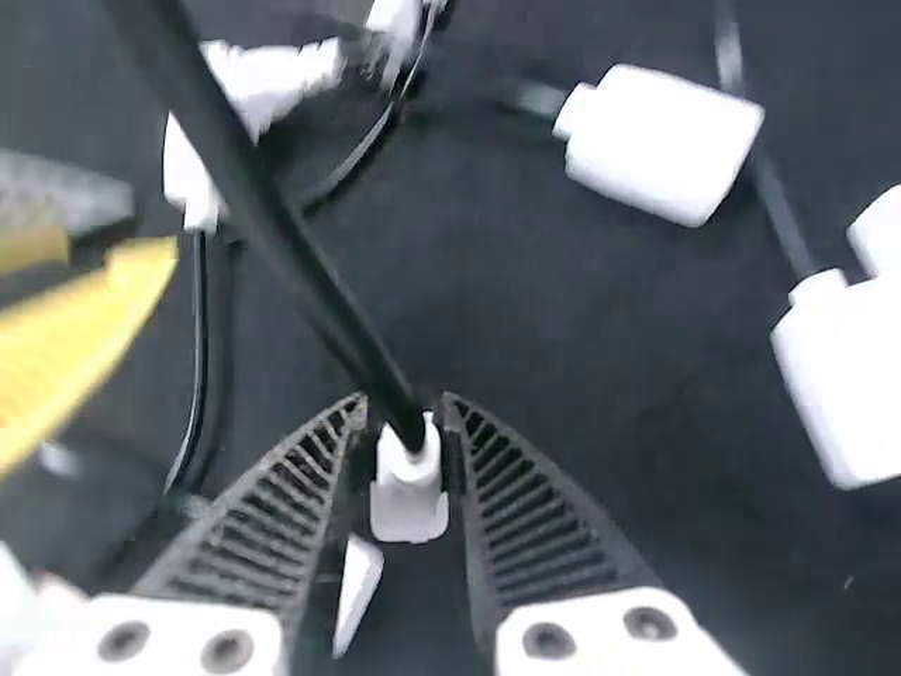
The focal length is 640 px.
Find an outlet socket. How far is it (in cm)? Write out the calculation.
Location: (655, 141)
Opposite edges: (564, 105), (737, 172)
Span in the image = √((737 − 564)² + (172 − 105)²) = 186 px
Real span ≈ 5.7 cm
Depth = focal length × real span / span in the image = 640 × 5.7 / 186 = 19.6 cm
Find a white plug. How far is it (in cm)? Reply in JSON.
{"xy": [410, 504], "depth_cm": 11.8}
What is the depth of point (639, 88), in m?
0.201
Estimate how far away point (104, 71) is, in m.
0.278
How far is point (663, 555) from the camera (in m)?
0.182
